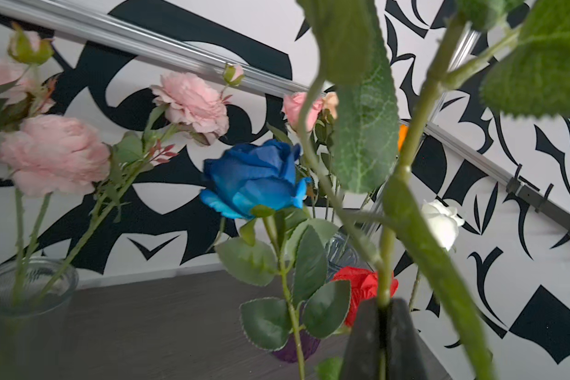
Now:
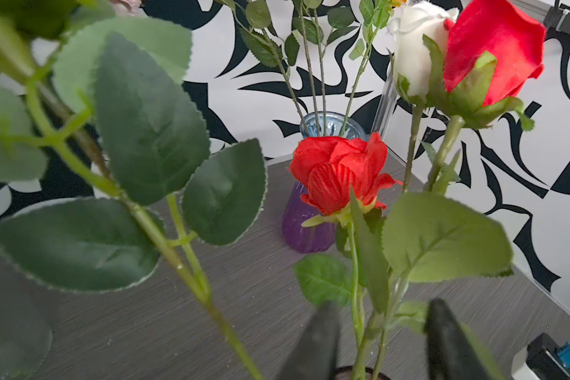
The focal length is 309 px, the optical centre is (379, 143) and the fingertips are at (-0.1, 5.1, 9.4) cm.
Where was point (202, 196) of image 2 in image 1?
[314, 306]
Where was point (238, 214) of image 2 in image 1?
[331, 320]
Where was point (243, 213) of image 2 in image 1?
[334, 319]
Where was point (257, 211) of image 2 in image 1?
[342, 319]
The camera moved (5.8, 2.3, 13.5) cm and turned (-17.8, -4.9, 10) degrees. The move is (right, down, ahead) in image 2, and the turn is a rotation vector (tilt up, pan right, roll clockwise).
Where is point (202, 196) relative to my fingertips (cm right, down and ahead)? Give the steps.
In image 1: (314, 306)
Lens distortion: small
With the camera's turn undone = (314, 306) rotated by (17.8, 4.9, -10) degrees = (365, 202)
Disparity in x = 365 − 202 = 163 px
Pixels from centre = 365 − 379 = -14 px
Depth = (focal length × move right − pixels from centre × move ahead) ÷ disparity = (309 × 5.8 − (-14) × 13.5) ÷ 163 = (1792.2 − (-189)) ÷ 163 = 1981.2 ÷ 163 = 12.2 cm
Right of the camera ≈ -7.1 cm
Down from the camera ≈ 1.9 cm
Offset = (right, down, depth) − fingertips = (-7.1, 1.9, 12.2) − (-0.1, 5.1, 9.4) = (-7.0, -3.2, 2.8) cm
If I closed now, would that point be between the fingertips? no
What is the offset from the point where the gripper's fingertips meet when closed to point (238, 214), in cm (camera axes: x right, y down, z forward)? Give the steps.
In image 1: (331, 320)
Lens distortion: small
With the camera's turn undone = (331, 320) rotated by (17.8, 4.9, -10) degrees = (382, 211)
Disparity in x = 382 − 238 = 144 px
Pixels from centre = 382 − 379 = 3 px
Depth = (focal length × move right − pixels from centre × move ahead) ÷ disparity = (309 × 5.8 − 3 × 13.5) ÷ 144 = (1792.2 − 40.5) ÷ 144 = 1751.7 ÷ 144 = 12.2 cm
Right of the camera ≈ -5.6 cm
Down from the camera ≈ 2.6 cm
Offset = (right, down, depth) − fingertips = (-5.6, 2.6, 12.2) − (-0.1, 5.1, 9.4) = (-5.5, -2.5, 2.8) cm
If I closed now, would that point be between the fingertips? no
